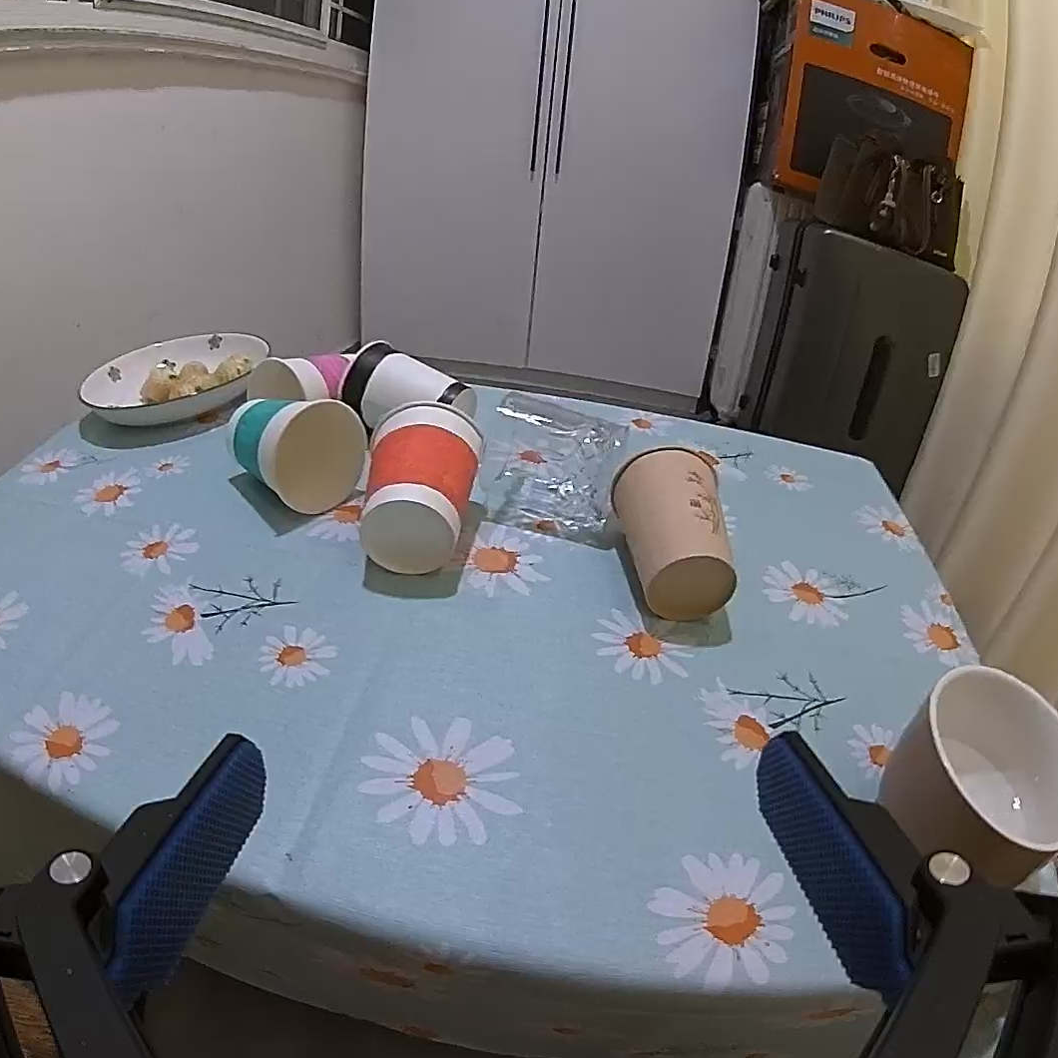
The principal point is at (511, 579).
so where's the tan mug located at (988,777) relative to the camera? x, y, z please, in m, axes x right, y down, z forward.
(0.240, 0.101, 0.222)

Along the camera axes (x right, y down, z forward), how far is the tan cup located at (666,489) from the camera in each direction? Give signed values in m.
(0.090, -0.048, 0.336)

